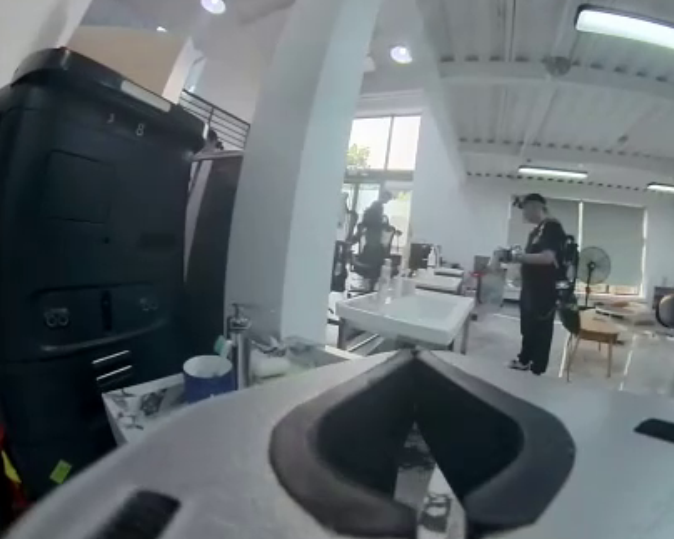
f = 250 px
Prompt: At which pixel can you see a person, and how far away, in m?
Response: x=539, y=279, 1.5 m

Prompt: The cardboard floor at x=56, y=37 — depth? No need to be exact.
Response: Not in this picture

